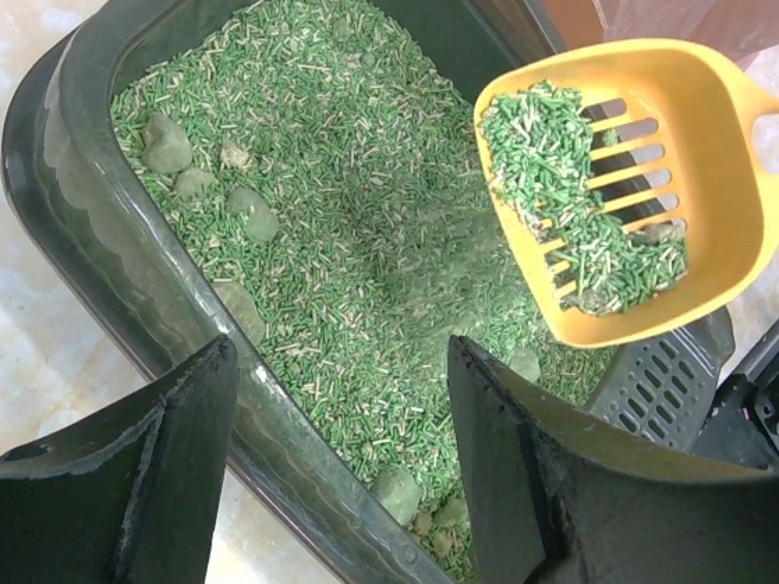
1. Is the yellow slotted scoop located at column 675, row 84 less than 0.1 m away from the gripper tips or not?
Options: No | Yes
No
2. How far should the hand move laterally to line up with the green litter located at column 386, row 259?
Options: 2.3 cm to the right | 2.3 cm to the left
2.3 cm to the right
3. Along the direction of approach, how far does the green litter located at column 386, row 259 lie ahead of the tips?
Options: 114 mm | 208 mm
114 mm
